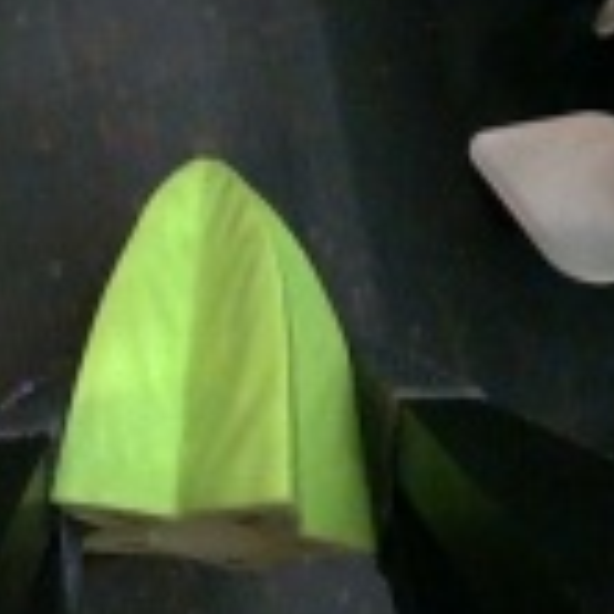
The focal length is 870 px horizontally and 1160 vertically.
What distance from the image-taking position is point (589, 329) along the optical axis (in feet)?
0.657

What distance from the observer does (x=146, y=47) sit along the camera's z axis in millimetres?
171

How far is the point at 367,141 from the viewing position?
18.5 cm

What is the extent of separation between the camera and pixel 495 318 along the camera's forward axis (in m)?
0.193

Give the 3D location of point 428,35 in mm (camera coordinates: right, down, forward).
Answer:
(25, -44, 191)

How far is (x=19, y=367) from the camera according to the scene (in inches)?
6.32

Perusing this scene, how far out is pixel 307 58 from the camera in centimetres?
18.2

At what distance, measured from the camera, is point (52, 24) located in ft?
0.541

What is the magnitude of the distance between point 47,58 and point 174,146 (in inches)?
1.11

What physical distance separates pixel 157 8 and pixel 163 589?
0.086 metres

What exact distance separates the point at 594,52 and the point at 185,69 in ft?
0.305

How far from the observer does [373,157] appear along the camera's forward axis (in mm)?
186

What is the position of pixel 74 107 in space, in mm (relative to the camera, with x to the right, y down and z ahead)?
(-46, -29, 166)

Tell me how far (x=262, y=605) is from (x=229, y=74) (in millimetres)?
80

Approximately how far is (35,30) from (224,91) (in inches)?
1.52

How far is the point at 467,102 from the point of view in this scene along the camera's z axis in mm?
193

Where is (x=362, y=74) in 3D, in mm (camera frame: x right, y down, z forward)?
(11, -37, 186)
